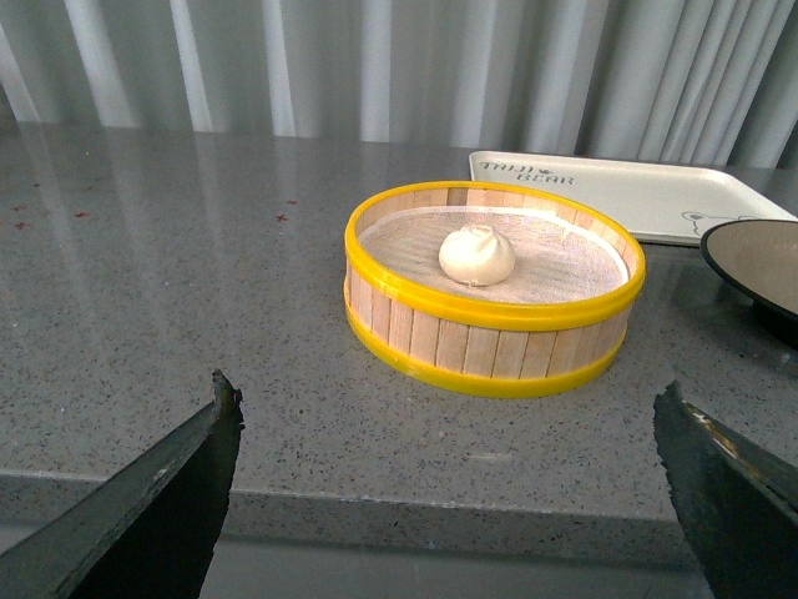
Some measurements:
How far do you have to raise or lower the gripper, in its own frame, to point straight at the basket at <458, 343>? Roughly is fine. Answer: You'd move 4 in down.
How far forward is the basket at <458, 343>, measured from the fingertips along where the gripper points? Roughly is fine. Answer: Roughly 7 in.
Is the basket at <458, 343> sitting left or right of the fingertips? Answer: It's right for the basket at <458, 343>.
